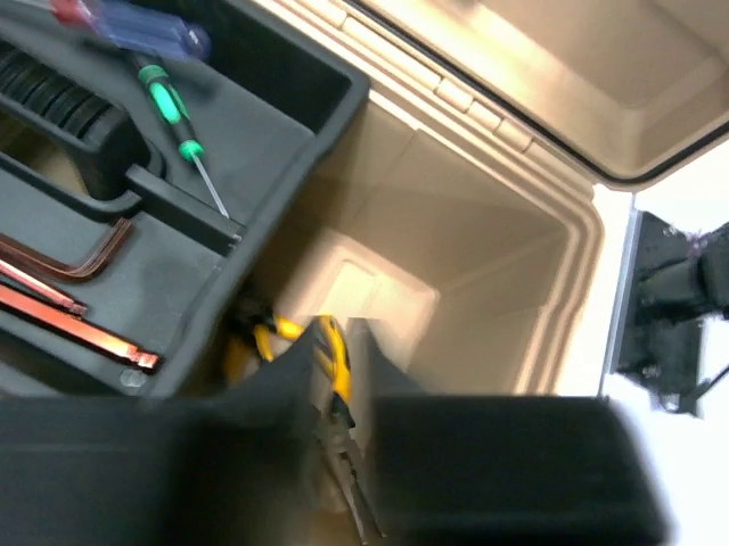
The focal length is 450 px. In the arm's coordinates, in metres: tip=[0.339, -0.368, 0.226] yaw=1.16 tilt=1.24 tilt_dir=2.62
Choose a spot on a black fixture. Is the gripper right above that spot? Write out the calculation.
Black fixture: pixel (672, 307)
Going straight down, the gripper lands at: (295, 363)
Gap right in the image ≈ 0.388 m
Gap up in the image ≈ 0.087 m
Image right, in the arm's axes = (cos(yaw), sin(yaw)) = (cos(1.16), sin(1.16)) = (0.399, 0.917)
Image up, in the arm's axes = (-sin(yaw), cos(yaw)) = (-0.917, 0.399)
Move = gap right · image right + gap up · image up = 0.388 · (0.399, 0.917) + 0.087 · (-0.917, 0.399) = (0.075, 0.391) m
Goal = tip + move = (0.339, -0.368) + (0.075, 0.391) = (0.414, 0.023) m
Length of the move = √(0.075² + 0.391²) = 0.398 m
Lined up (within 0.02 m)? 0.398 ≥ 0.02, so no
